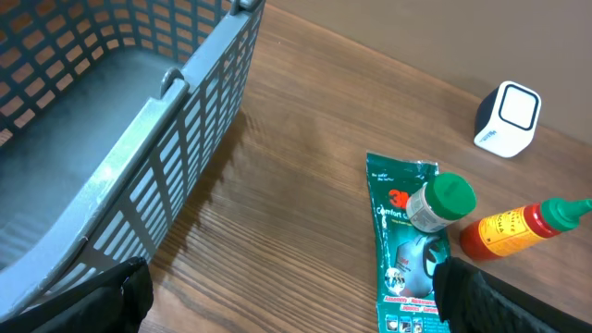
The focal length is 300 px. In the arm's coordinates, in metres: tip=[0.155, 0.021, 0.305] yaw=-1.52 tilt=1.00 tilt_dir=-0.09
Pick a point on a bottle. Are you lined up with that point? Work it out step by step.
Bottle: at (509, 231)
Going straight down, the gripper lands at: (239, 322)
Error right in the picture ≈ 0.348 m
Error up in the picture ≈ 0.112 m
Picture right, in the arm's axes = (cos(yaw), sin(yaw)) = (cos(-1.52), sin(-1.52)) = (0.051, -0.999)
Picture up, in the arm's axes = (-sin(yaw), cos(yaw)) = (0.999, 0.051)
Move = error right * picture right + error up * picture up = 0.348 * (0.051, -0.999) + 0.112 * (0.999, 0.051) = (0.130, -0.342) m
New position = tip + move = (0.155, 0.021) + (0.130, -0.342) = (0.285, -0.321) m
Distance to move = sqrt(0.130^2 + (-0.342)^2) = 0.366 m
Lined up (within 0.02 m)? 0.366 >= 0.02, so no
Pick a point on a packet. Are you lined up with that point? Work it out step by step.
Packet: at (412, 250)
Going straight down, the gripper lands at: (239, 322)
Error right in the picture ≈ 0.244 m
Error up in the picture ≈ 0.102 m
Picture right, in the arm's axes = (cos(yaw), sin(yaw)) = (cos(-1.52), sin(-1.52)) = (0.051, -0.999)
Picture up, in the arm's axes = (-sin(yaw), cos(yaw)) = (0.999, 0.051)
Move = error right * picture right + error up * picture up = 0.244 * (0.051, -0.999) + 0.102 * (0.999, 0.051) = (0.114, -0.239) m
New position = tip + move = (0.155, 0.021) + (0.114, -0.239) = (0.269, -0.218) m
Distance to move = sqrt(0.114^2 + (-0.239)^2) = 0.265 m
Lined up (within 0.02 m)? 0.265 >= 0.02, so no
